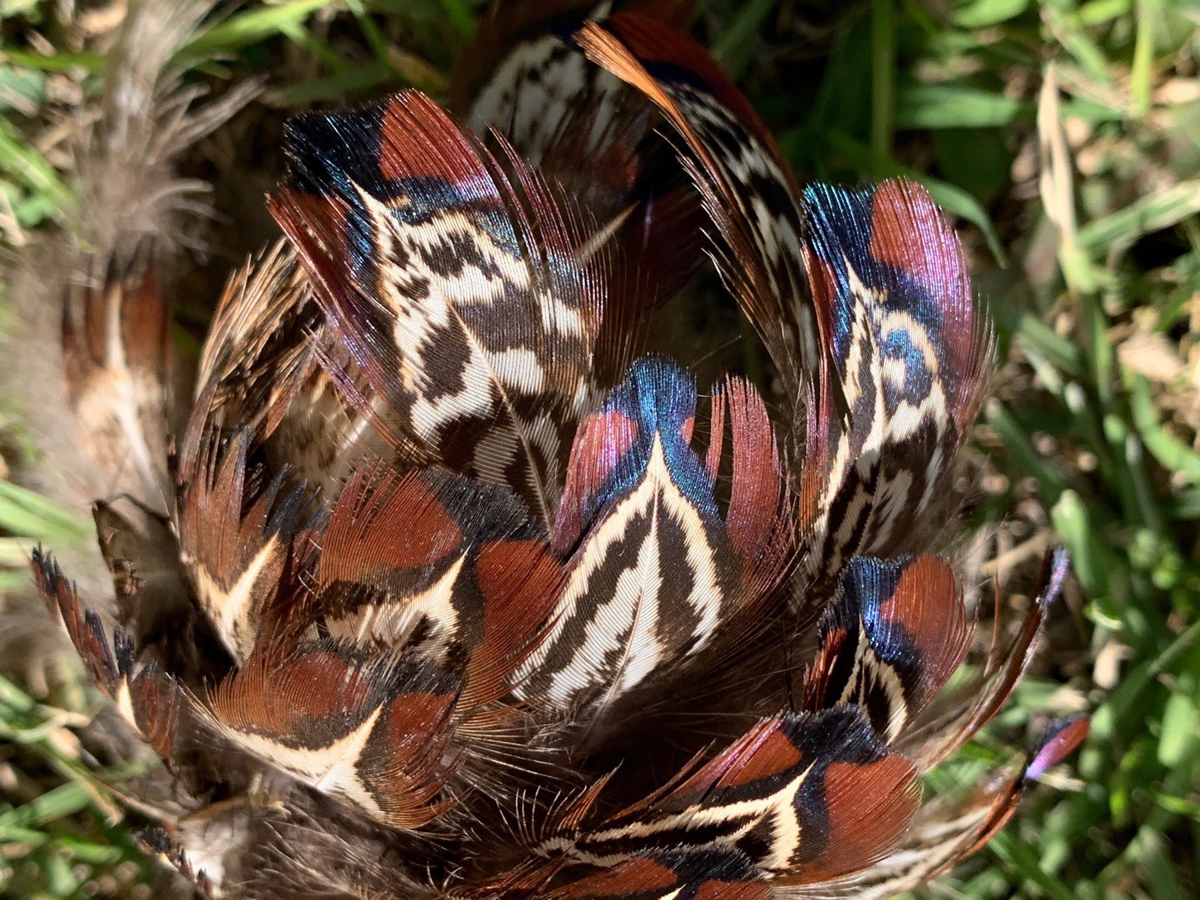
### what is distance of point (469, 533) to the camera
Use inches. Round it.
6

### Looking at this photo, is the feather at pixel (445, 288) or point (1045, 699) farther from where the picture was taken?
point (1045, 699)

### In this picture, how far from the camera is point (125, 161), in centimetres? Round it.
18

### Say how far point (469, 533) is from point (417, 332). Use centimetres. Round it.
2

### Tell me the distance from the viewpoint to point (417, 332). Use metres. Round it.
0.15

